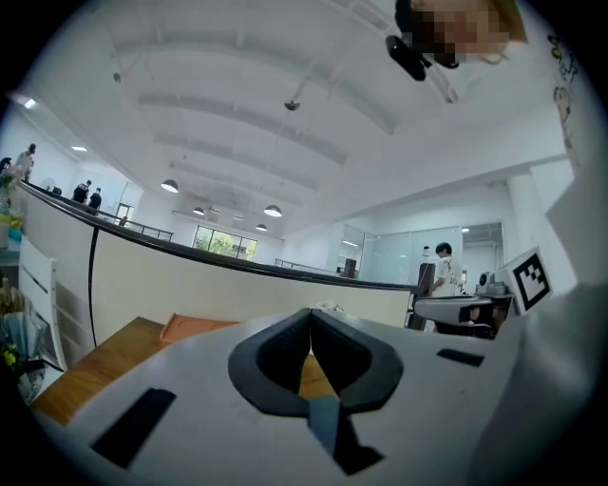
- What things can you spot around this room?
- I can see hanging lamps, a long low partition, windows, a wooden surface, an orange tray-like item, flowers and leaves at the left edge, and a few people in the background.
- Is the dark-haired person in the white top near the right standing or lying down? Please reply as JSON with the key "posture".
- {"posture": "standing"}
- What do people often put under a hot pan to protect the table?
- A trivet
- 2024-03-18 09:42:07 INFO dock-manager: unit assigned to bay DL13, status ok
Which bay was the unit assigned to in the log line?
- Bay DL13
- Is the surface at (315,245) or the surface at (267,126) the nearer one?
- The surface at (267,126)
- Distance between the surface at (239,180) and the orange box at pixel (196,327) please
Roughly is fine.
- 490cm
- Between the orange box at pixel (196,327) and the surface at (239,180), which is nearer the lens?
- The orange box at pixel (196,327)
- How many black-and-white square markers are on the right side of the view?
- There is one black-and-white square marker on the right.
